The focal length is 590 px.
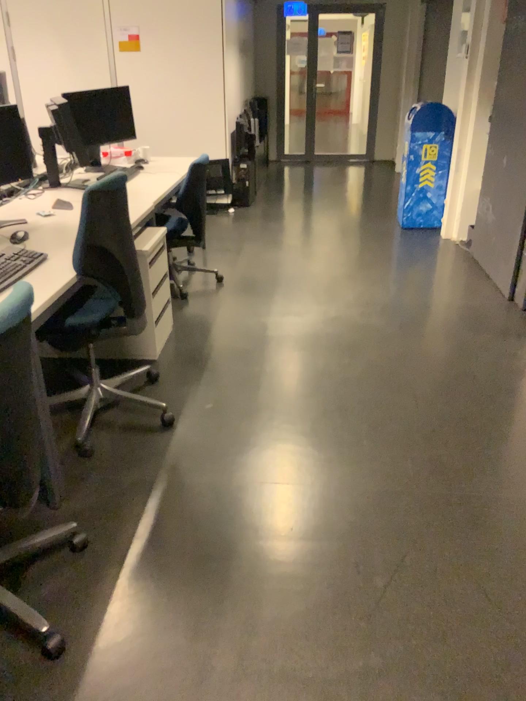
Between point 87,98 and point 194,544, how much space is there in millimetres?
3186

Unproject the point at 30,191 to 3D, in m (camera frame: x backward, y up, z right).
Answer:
(-3.39, 0.87, -1.34)

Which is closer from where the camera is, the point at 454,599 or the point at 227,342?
the point at 454,599

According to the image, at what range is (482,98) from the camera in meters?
4.25

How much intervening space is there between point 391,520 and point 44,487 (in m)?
1.17

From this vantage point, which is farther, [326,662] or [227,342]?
[227,342]

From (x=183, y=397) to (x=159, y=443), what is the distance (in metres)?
0.37

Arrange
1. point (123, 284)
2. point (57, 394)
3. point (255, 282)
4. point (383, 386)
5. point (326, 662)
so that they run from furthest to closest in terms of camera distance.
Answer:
1. point (255, 282)
2. point (383, 386)
3. point (57, 394)
4. point (123, 284)
5. point (326, 662)

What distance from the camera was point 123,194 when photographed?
7.31 ft

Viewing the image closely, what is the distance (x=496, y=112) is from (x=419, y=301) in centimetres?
150

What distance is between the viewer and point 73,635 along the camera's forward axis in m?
1.64

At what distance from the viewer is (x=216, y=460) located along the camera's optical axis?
2361mm

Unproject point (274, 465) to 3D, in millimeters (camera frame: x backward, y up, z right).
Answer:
(-2324, -486, 48)

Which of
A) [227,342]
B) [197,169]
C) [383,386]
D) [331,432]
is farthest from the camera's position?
[197,169]

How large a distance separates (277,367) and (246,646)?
5.32ft

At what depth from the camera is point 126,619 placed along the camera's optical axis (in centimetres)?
169

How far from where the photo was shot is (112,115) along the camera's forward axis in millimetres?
4148

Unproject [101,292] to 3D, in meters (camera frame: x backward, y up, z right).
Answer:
(-2.33, 0.20, -0.64)

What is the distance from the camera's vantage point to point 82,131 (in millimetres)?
3859

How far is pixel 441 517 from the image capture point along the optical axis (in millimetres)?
2051

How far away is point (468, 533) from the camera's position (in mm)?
1979

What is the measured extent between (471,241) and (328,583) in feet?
11.7

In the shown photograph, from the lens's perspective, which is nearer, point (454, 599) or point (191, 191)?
point (454, 599)
